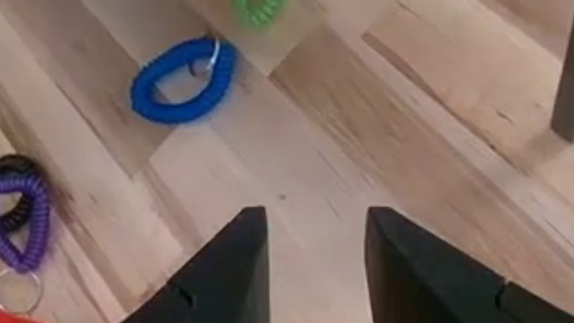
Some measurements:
(1) Need depth of point (381, 281) from the camera. Answer in centimetres.
Solution: ~9.6 cm
(2) Given 10 cm, is point (111, 111) nearer the camera than that?
Solution: No
(3) Depth reading at point (161, 311) (centimetres)?
Solution: ~6.8 cm
(4) How far does the camera sit from point (45, 237) (centimetres)?
Solution: ~32.0 cm
(5) For this image, determine the depth of point (438, 96). Answer in centimetres.
Solution: ~26.6 cm
(6) i need the depth for point (560, 220)
Answer in centimetres.
Solution: ~24.1 cm
(7) How much distance separates the camera from point (351, 43) (centimetres)?
Solution: ~28.4 cm
(8) Can you estimate how far point (161, 311) is from point (381, 281) (centimetres)?
Solution: ~4.0 cm
